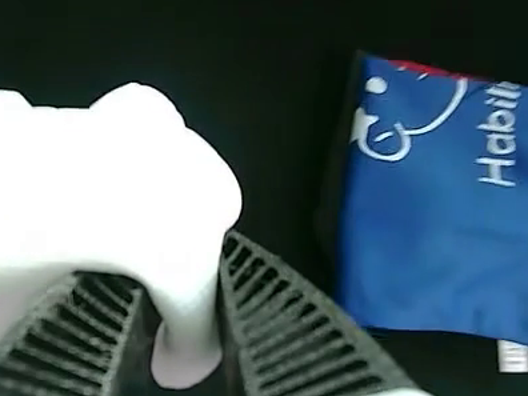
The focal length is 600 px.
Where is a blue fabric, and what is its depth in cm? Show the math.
Pixel: (491, 208)
Endpoints: (485, 335), (522, 87)
Apparent span = sqrt((522 - 485)^2 + (335 - 87)^2) = 251 px
Physical span ≈ 15.1 cm
Distance = focal length * physical span / apparent span = 600 * 15.1 / 251 = 36.1 cm
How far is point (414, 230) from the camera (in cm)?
32.4
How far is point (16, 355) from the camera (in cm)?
9.3
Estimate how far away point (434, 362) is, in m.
0.35
